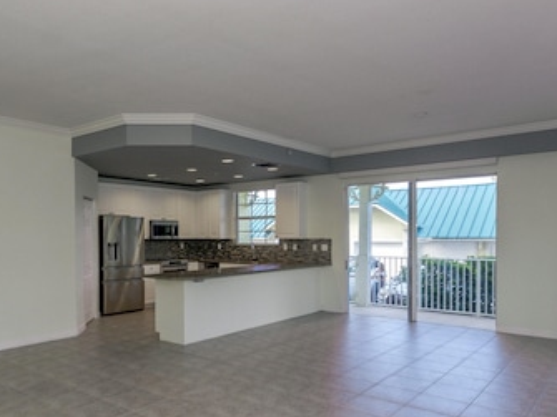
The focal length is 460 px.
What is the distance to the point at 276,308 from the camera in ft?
23.2

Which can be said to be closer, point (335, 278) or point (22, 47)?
point (22, 47)

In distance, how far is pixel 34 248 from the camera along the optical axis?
5.22m

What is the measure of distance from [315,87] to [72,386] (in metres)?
3.54

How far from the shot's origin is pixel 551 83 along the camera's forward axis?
479 centimetres

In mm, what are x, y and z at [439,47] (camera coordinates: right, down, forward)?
(1135, -1165, 3728)

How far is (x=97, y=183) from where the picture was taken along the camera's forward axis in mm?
7093

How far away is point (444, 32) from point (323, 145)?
13.0 feet

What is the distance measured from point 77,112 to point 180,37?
87.1 inches

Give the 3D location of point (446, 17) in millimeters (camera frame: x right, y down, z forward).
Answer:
(1019, -1195, 3238)

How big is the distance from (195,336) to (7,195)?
9.29 ft

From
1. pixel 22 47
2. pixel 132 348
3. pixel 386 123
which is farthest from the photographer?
pixel 386 123

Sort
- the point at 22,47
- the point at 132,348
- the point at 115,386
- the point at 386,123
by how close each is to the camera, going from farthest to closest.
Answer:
1. the point at 386,123
2. the point at 132,348
3. the point at 115,386
4. the point at 22,47

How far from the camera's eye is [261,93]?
4611mm

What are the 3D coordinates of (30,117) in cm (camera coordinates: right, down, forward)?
(-286, -106, 496)

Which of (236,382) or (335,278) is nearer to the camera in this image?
(236,382)

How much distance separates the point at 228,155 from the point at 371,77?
87.1 inches

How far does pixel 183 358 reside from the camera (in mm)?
4816

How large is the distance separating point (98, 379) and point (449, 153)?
217 inches

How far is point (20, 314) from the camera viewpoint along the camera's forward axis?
5029 millimetres

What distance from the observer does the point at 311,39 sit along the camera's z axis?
3.44 metres

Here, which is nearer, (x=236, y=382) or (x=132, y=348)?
(x=236, y=382)

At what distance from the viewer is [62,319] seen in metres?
5.50
